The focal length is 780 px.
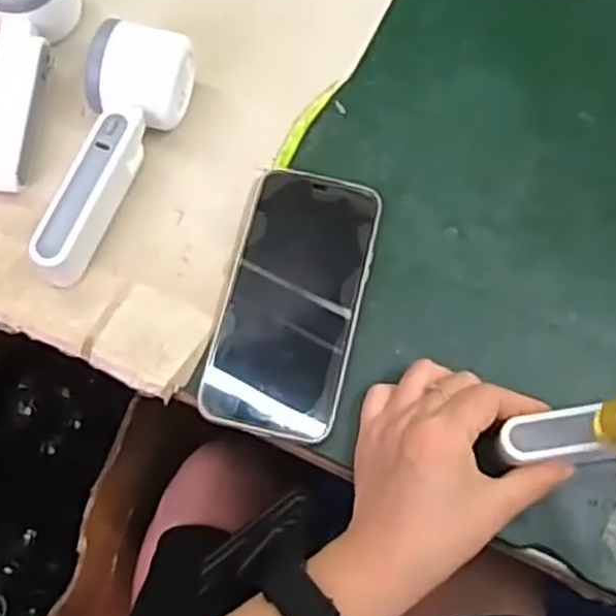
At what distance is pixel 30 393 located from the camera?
1.020 metres

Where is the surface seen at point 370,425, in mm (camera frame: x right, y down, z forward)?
(33, 63, 415)

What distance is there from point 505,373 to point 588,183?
14.0 centimetres

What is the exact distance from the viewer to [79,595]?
681 millimetres

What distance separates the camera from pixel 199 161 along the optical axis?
0.490 m

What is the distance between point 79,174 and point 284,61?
0.554 ft

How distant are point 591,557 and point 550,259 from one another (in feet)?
0.568

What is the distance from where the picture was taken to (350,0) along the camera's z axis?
1.789 feet

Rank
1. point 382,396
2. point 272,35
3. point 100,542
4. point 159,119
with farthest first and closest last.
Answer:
point 100,542 > point 272,35 > point 159,119 > point 382,396

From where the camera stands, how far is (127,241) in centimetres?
46.8

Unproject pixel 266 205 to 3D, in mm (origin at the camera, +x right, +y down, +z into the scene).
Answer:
(-26, -62, 472)

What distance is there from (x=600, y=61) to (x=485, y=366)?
23.2 centimetres

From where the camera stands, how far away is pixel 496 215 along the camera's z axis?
0.482 meters

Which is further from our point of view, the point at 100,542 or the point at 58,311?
the point at 100,542

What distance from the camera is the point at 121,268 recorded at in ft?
1.517

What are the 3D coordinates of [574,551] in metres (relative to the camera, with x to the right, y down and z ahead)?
(0.140, 0.128, 0.414)

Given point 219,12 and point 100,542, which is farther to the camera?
point 100,542

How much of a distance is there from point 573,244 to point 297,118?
0.189 meters

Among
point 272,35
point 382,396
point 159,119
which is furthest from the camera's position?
point 272,35

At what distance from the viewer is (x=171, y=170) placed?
19.08 inches

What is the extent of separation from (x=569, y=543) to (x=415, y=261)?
7.01 inches

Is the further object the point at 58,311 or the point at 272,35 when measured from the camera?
the point at 272,35

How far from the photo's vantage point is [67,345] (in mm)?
452
